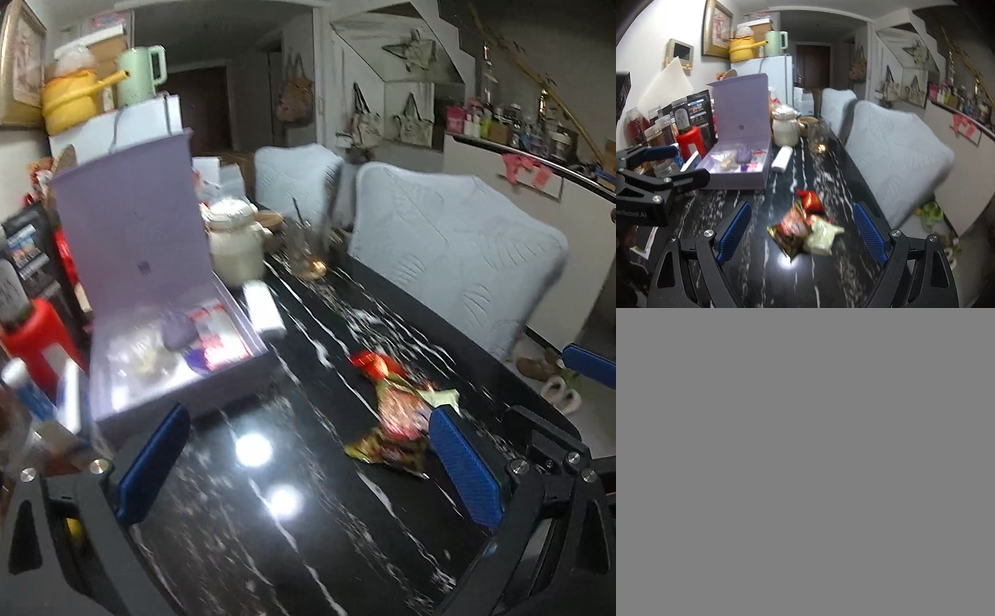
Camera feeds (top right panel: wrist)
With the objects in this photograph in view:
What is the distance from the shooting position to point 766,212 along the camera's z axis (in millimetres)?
312

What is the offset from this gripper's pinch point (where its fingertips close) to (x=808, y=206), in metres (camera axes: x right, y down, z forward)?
(0.012, 0.056, 0.166)

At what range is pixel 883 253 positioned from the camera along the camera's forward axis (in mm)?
57

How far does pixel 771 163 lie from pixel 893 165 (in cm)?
38.0

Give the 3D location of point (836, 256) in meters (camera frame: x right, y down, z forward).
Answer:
(0.061, 0.173, 0.222)

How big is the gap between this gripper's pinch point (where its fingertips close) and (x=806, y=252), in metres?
0.166

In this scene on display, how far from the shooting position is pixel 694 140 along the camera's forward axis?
37.8cm

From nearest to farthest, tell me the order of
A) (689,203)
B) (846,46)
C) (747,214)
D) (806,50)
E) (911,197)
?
(747,214) → (911,197) → (689,203) → (846,46) → (806,50)

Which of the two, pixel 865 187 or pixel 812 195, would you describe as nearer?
pixel 812 195

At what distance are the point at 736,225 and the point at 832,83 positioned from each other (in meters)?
4.008

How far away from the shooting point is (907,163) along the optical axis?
0.996 ft

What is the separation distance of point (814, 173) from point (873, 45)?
6.617 ft

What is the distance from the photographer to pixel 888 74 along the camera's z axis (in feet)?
5.013

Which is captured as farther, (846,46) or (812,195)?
(846,46)

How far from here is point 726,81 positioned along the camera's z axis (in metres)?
0.404

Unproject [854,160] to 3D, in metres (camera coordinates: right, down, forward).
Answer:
(0.201, -0.005, 0.541)

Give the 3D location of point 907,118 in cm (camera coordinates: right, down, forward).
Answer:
(33.2, -13.7, 35.6)

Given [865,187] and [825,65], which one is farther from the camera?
[825,65]

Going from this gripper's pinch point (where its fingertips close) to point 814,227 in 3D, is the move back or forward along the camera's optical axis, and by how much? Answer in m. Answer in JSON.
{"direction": "forward", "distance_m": 0.132}

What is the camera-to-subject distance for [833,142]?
611mm

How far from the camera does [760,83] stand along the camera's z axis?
439 mm

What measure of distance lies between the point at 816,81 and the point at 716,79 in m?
3.209

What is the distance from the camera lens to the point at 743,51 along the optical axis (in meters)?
0.815

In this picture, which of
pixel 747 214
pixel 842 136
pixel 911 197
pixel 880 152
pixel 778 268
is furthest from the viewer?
pixel 842 136

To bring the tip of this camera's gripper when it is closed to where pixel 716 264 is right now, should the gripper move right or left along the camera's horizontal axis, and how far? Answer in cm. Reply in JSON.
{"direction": "left", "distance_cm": 4.1}

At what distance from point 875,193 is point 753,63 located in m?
1.176

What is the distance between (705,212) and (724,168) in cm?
15.3
